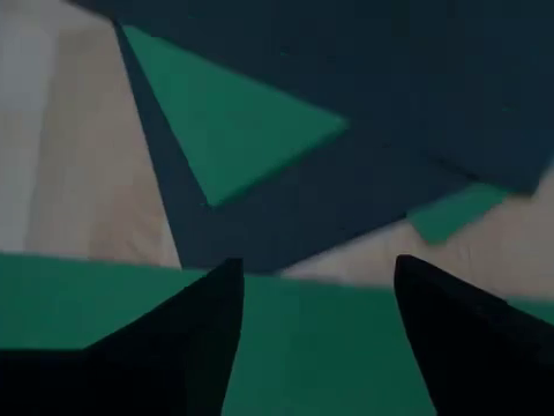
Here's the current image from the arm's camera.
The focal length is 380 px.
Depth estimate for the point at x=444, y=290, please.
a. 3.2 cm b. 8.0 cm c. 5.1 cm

b. 8.0 cm

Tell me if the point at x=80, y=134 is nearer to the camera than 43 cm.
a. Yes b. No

a. Yes

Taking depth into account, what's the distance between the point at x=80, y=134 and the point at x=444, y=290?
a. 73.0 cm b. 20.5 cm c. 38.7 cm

b. 20.5 cm

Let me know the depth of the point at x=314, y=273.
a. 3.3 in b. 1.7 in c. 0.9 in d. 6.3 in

d. 6.3 in

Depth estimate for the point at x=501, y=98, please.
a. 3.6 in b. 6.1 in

b. 6.1 in

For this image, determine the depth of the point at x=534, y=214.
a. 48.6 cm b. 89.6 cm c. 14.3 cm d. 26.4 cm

c. 14.3 cm

